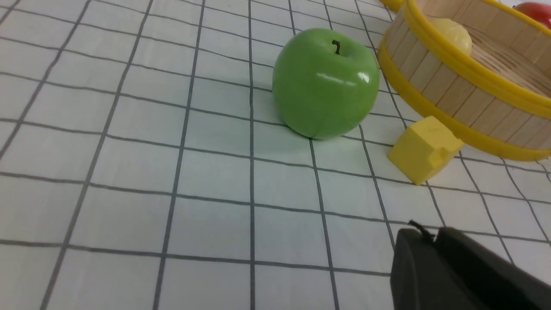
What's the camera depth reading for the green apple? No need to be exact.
262 millimeters

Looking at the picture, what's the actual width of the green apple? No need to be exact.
78 millimeters

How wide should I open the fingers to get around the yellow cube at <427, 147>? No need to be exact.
47 millimeters

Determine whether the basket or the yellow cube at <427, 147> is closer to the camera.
the yellow cube

